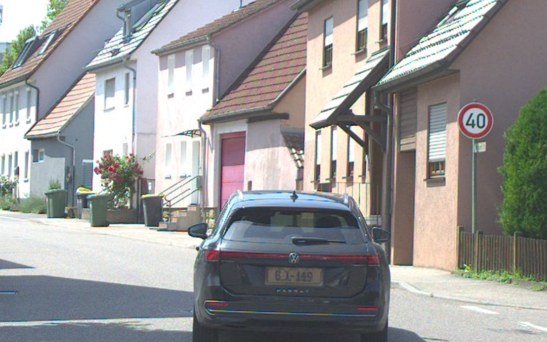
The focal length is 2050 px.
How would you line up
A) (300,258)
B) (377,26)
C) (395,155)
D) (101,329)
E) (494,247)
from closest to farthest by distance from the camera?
(300,258) < (101,329) < (494,247) < (395,155) < (377,26)

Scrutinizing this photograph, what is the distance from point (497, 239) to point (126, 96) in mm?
44231

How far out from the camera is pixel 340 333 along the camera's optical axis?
17723mm

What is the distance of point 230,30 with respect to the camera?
62.6 m

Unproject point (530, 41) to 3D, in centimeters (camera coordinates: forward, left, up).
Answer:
(3488, -433, 217)

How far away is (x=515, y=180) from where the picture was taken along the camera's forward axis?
34.7m

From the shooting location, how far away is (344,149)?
4831 cm

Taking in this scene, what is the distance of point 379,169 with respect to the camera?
43.4 metres

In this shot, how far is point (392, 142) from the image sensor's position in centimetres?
4173

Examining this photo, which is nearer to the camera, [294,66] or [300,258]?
[300,258]

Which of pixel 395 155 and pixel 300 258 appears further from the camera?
pixel 395 155

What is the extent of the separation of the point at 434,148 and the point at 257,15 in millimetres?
26399

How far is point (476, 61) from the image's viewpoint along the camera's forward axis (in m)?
34.7

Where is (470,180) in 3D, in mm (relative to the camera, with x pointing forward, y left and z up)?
(35053, -3349, -167)

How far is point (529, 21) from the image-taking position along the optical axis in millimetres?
34866

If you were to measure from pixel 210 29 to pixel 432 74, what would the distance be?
119 feet

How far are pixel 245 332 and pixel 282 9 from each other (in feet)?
147

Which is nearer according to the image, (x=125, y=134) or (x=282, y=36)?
(x=282, y=36)

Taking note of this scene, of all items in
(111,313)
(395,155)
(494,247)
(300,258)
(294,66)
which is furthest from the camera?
(294,66)

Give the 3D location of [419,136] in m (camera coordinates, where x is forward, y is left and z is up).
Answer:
(39.51, -2.80, 0.65)

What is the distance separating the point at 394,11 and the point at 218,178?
69.0 ft

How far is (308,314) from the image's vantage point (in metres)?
17.6

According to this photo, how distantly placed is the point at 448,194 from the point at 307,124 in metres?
19.2
